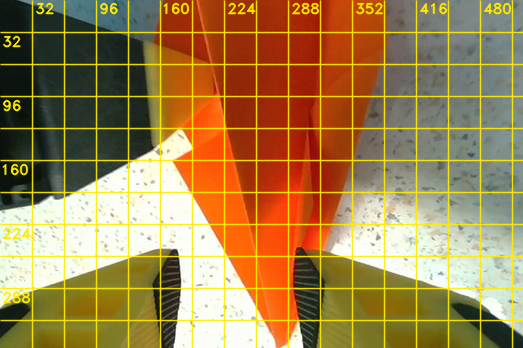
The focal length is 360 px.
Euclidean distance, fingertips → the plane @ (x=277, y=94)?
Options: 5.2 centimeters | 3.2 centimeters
5.2 centimeters

